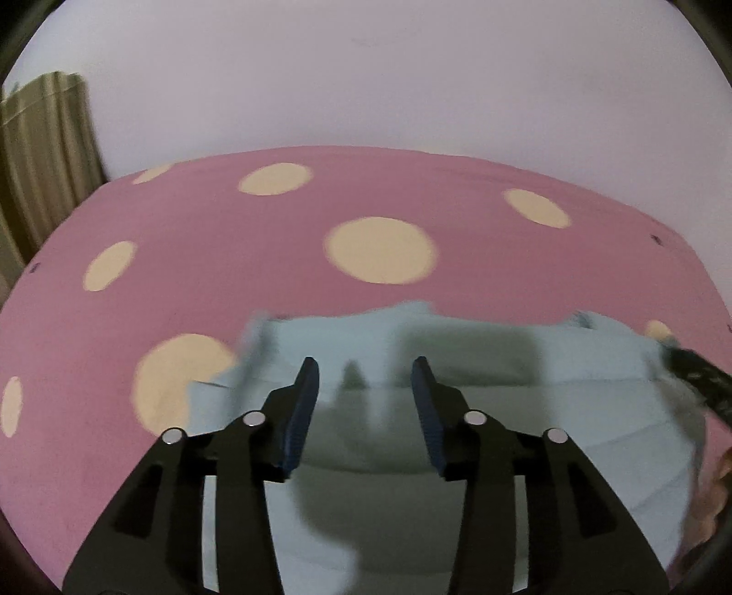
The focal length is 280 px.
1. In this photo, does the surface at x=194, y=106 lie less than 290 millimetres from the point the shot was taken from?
no
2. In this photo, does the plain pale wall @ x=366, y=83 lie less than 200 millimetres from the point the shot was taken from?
no
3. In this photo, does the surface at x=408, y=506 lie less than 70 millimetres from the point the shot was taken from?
no
